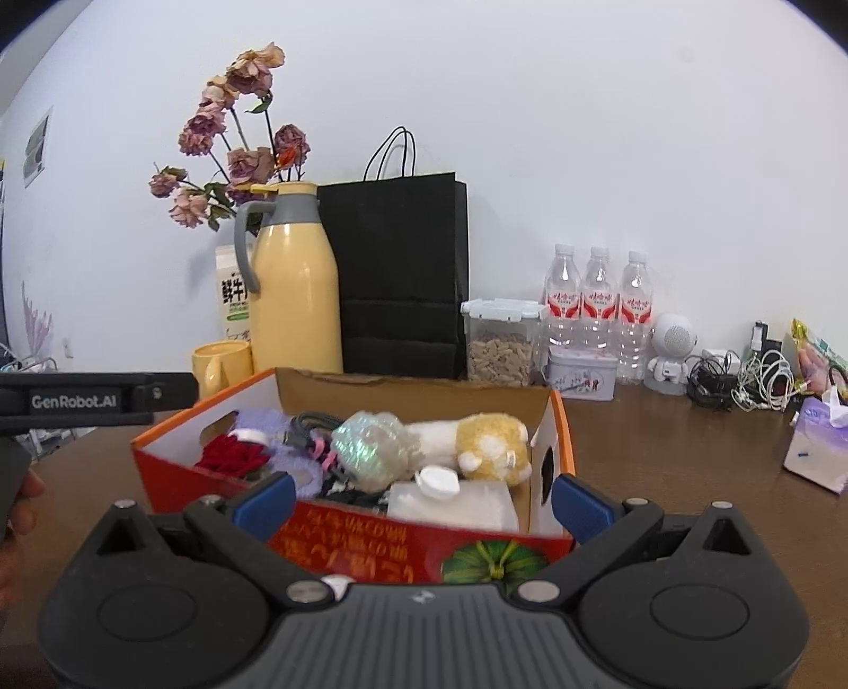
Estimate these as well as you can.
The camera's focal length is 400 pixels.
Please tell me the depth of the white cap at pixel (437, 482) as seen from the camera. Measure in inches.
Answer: 10.0 inches
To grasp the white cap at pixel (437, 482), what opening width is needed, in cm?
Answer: 2.8 centimetres
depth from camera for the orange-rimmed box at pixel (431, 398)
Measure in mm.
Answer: 418 millimetres
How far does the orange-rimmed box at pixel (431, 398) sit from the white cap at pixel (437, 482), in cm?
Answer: 17.0 centimetres
